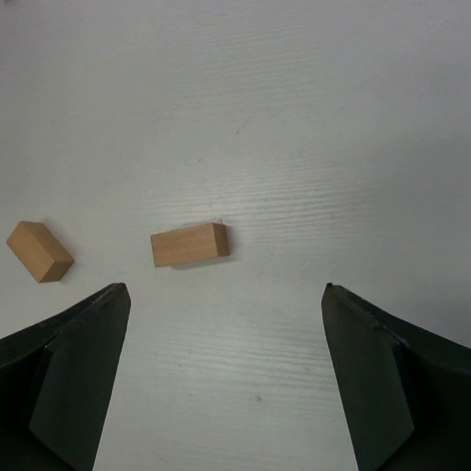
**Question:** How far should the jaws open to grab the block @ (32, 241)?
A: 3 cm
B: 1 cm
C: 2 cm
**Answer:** A: 3 cm

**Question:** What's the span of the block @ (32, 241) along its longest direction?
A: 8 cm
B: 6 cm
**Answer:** B: 6 cm

